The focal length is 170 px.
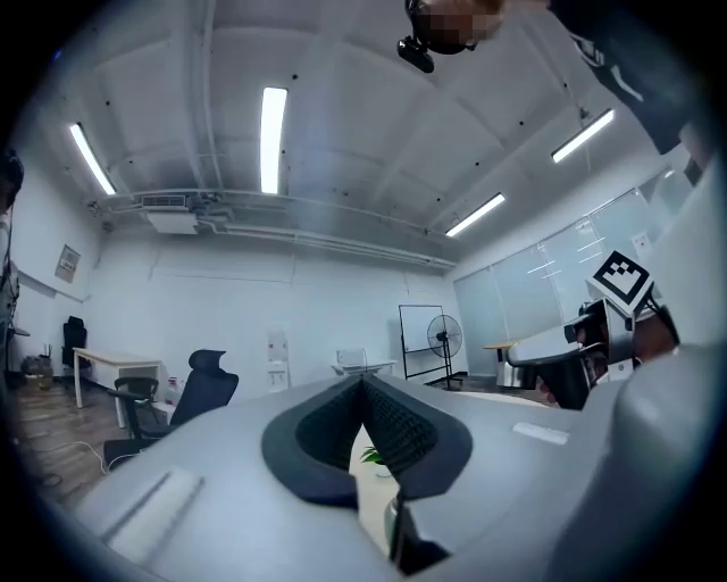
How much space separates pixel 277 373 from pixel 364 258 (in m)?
2.58

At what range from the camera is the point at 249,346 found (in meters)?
2.13

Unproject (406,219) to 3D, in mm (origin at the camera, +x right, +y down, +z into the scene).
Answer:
(1019, -1637, 3774)

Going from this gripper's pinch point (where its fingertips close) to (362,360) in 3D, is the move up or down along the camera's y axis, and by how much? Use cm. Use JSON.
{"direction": "down", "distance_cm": 89.0}

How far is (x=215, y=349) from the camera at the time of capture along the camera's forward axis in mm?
1895

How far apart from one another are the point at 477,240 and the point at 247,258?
4.74 m

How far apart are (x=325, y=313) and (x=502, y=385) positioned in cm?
320.3

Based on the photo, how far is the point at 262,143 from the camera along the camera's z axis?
1.16 m

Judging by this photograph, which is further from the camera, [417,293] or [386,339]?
[417,293]

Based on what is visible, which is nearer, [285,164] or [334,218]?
[285,164]

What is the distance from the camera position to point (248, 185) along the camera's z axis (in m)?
2.23

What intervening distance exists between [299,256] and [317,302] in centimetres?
90.5

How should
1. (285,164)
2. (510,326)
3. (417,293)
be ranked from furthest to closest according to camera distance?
(417,293) → (510,326) → (285,164)

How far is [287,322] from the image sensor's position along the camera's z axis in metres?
2.48

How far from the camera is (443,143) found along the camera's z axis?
2015 mm

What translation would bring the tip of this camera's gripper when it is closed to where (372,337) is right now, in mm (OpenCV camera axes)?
(163, 797, 2899)

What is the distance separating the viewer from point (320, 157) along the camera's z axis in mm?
2191

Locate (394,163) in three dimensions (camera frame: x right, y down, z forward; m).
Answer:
(0.487, -1.919, 2.220)

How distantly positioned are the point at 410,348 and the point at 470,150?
3.56 metres

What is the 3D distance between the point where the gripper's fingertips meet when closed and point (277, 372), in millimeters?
2453

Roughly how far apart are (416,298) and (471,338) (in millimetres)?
1616

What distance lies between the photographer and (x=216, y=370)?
0.86 metres

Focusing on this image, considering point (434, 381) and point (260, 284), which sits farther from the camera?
point (434, 381)

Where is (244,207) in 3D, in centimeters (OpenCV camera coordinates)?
(-182.9, -128.4, 220.6)

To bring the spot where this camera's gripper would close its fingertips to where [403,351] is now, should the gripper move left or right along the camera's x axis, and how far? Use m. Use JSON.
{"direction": "right", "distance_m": 0.716}

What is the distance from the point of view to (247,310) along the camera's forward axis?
226.4 centimetres

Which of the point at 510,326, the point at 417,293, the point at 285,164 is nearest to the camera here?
the point at 285,164
